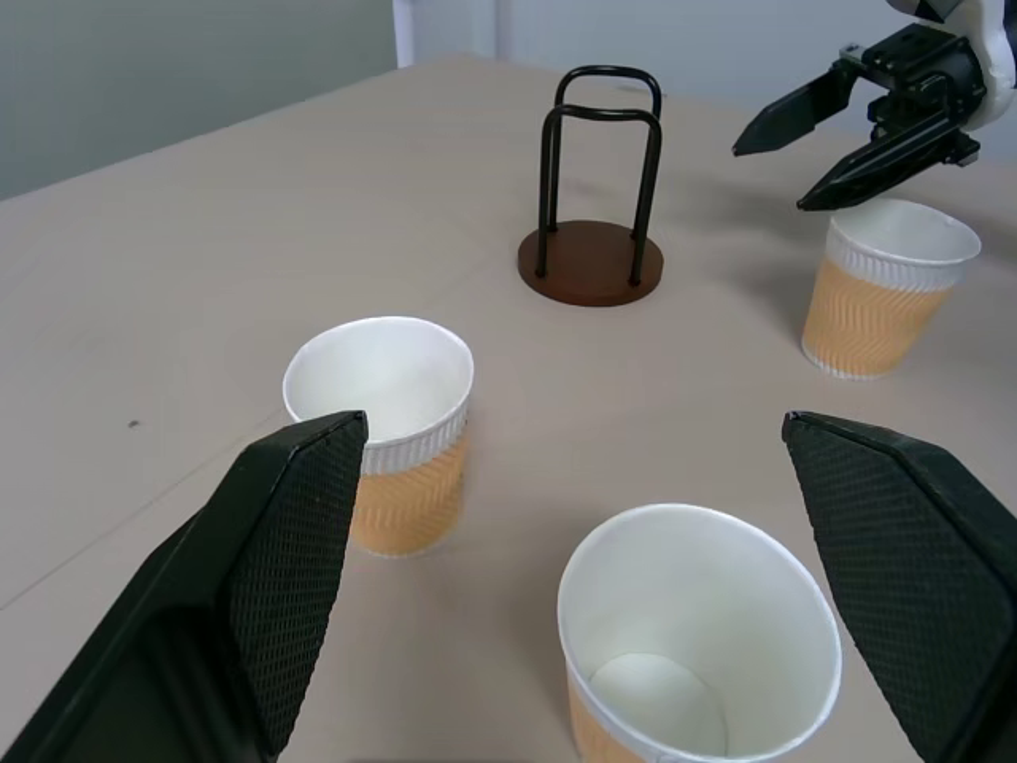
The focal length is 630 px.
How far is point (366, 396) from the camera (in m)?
0.262
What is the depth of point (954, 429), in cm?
33.4
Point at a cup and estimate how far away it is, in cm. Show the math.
Position in the image: (401, 369)
Edge pixels: (350, 323), (452, 526)
Apparent span = sqrt((452 - 350)**2 + (526 - 323)**2) = 227 px
Real span ~ 10.2 cm
Distance from the camera = focal length * real span / apparent span = 630 * 10.2 / 227 = 28.3 cm
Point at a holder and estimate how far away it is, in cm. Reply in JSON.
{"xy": [591, 263], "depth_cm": 44.4}
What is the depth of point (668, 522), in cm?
19.6
